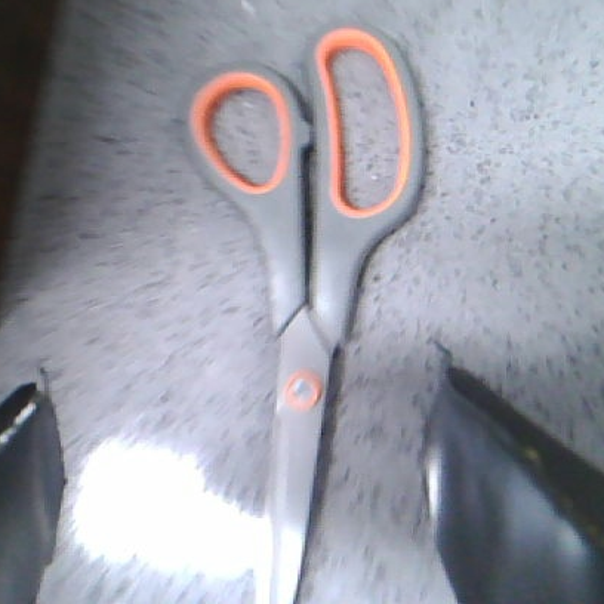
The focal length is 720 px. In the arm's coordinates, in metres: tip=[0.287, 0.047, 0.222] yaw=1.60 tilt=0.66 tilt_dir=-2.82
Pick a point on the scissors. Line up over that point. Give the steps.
Scissors: pixel (311, 221)
Spot straight below the gripper: (315, 428)
Offset right in the image: about 0.003 m
Offset up in the image: about 0.065 m
Image right, in the arm's axes = (cos(yaw), sin(yaw)) = (cos(1.60), sin(1.60)) = (-0.029, 1.000)
Image up, in the arm's axes = (-sin(yaw), cos(yaw)) = (-1.000, -0.029)
Move = offset right * image right + offset up * image up = 0.003 * (-0.029, 1.000) + 0.065 * (-1.000, -0.029) = (-0.065, 0.001) m
New position = tip + move = (0.287, 0.047) + (-0.065, 0.001) = (0.222, 0.048) m
Distance to move = sqrt((-0.065)^2 + 0.001^2) = 0.065 m
Lined up already (within 0.02 m)? 0.065 >= 0.02, so no
